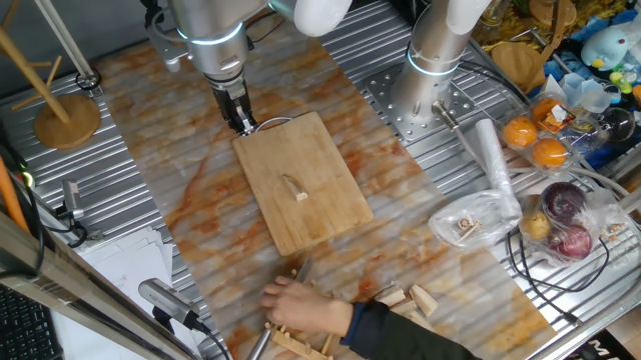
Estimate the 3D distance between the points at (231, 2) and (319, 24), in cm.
12.6
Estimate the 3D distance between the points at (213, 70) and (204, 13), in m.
0.118
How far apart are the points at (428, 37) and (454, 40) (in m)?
0.056
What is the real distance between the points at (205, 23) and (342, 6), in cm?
19.1
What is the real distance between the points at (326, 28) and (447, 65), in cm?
49.8
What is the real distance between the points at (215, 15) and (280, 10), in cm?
9.0
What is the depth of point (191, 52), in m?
0.715
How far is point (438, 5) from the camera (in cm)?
93.1
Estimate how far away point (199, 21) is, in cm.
64.2
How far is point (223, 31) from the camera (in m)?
0.670
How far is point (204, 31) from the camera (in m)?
0.660
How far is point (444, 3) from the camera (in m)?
0.908
